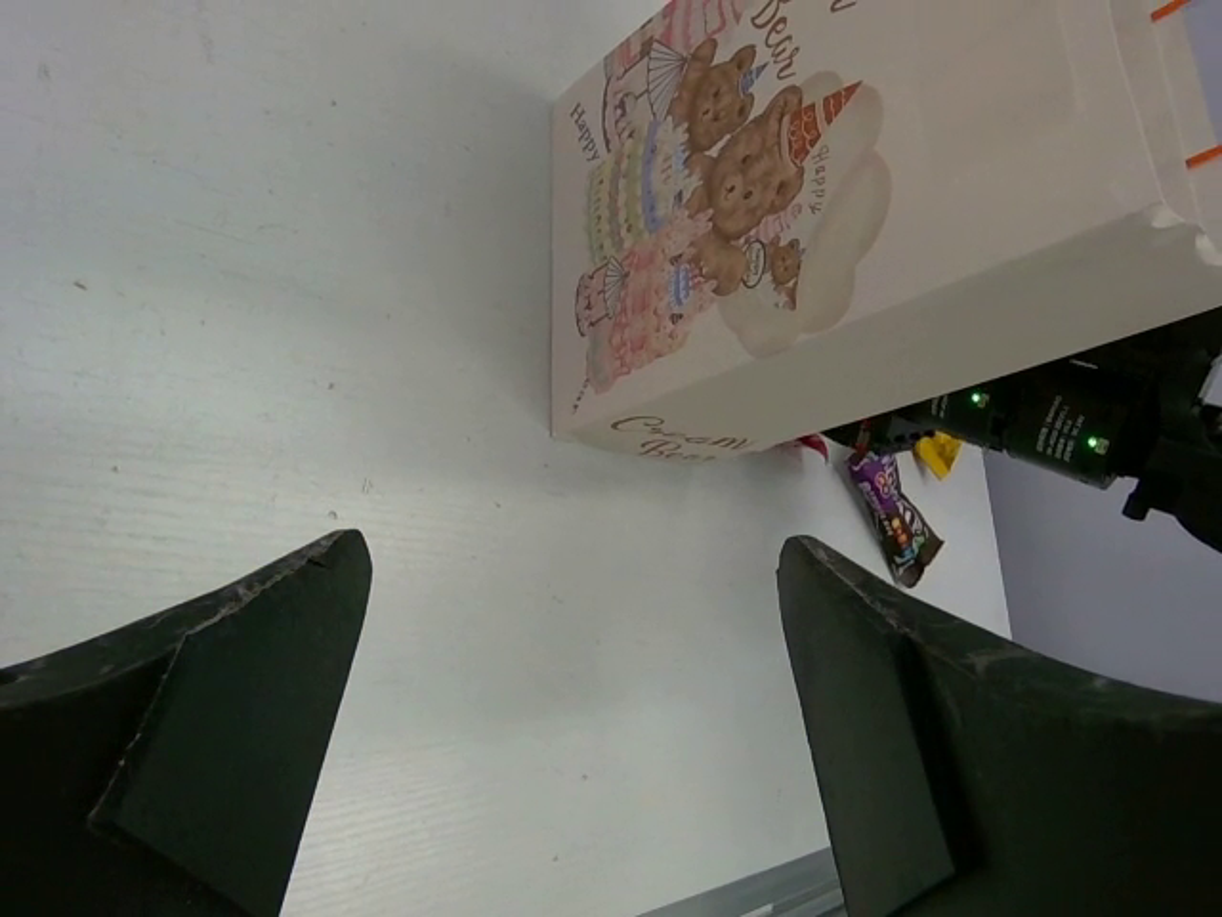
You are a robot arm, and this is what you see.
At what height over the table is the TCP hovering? Roughly 18.7 centimeters
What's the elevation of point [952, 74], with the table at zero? Roughly 22.1 centimeters
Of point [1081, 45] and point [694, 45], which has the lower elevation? Point [694, 45]
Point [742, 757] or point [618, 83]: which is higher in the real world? Point [618, 83]
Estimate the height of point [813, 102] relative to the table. Roughly 16.7 centimeters
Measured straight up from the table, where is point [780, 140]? Roughly 15.0 centimeters
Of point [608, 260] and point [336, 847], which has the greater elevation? Point [608, 260]
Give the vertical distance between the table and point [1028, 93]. Roughly 24.2 centimeters
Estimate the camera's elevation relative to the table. Roughly 30.5 centimeters
